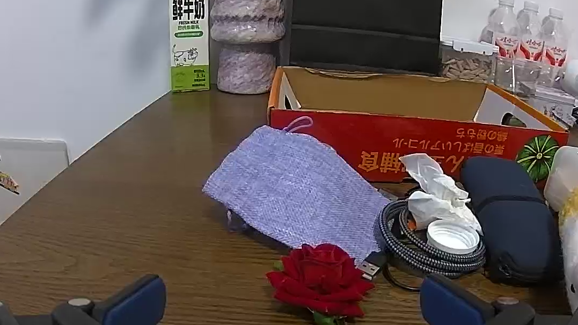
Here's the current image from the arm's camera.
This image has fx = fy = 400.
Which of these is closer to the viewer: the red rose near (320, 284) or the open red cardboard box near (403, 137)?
the red rose

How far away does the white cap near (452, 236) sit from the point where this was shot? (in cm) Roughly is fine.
28 centimetres

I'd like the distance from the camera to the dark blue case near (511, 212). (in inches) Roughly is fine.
11 inches

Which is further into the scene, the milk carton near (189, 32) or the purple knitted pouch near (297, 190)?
the milk carton

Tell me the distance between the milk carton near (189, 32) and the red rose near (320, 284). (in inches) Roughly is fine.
23 inches

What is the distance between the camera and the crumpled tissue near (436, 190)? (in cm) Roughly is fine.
30 centimetres

